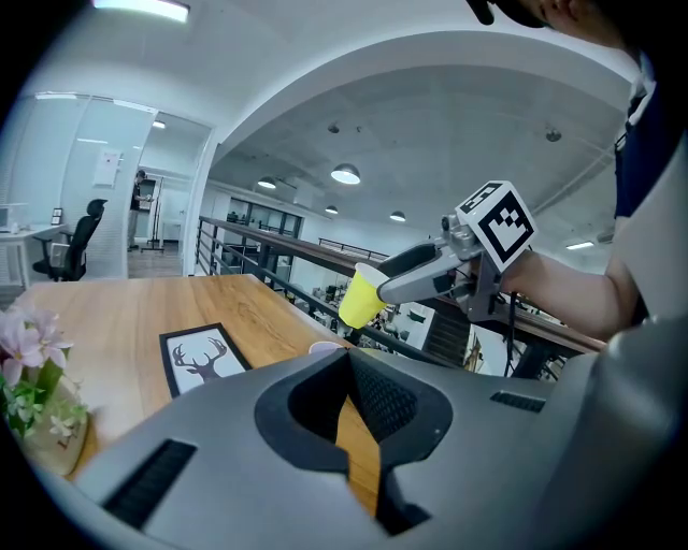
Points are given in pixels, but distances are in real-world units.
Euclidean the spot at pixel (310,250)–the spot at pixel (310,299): 0.22 metres
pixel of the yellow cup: (359,298)
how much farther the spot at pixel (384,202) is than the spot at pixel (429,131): 3.32 metres
